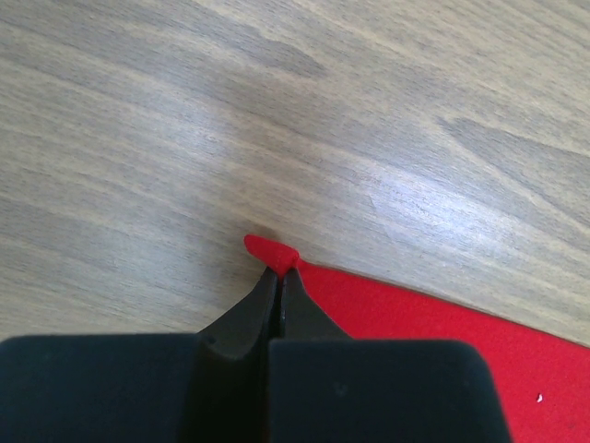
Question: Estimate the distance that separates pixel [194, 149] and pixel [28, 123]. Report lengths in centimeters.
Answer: 6 cm

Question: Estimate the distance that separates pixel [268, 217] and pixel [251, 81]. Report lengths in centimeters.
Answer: 5 cm

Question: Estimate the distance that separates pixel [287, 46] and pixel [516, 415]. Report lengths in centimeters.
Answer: 21 cm

